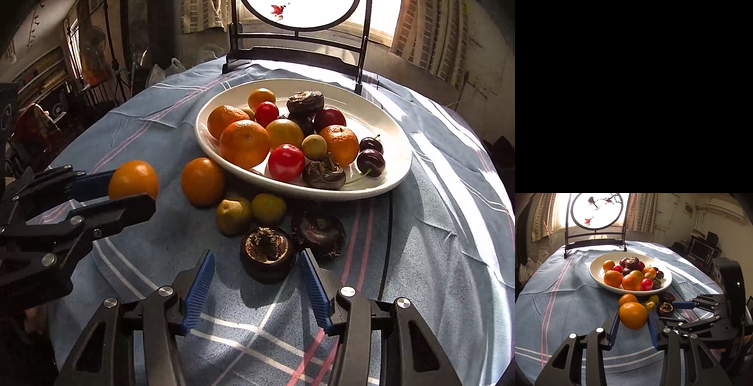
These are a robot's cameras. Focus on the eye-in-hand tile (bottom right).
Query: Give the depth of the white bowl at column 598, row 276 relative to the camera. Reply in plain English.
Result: The white bowl at column 598, row 276 sits about 0.245 m away.
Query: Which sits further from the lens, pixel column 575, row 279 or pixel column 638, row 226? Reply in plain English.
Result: Looks like pixel column 638, row 226.
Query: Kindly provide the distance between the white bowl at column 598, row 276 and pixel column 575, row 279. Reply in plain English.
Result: Straight line: 0.069 m.
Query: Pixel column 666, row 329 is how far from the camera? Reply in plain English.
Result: Approximately 0.077 m.
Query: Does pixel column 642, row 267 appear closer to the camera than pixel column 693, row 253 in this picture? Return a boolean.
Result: True
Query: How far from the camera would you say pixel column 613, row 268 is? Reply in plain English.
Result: It's about 0.251 m away.
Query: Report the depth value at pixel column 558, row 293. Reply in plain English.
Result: The camera is 0.181 m from pixel column 558, row 293.
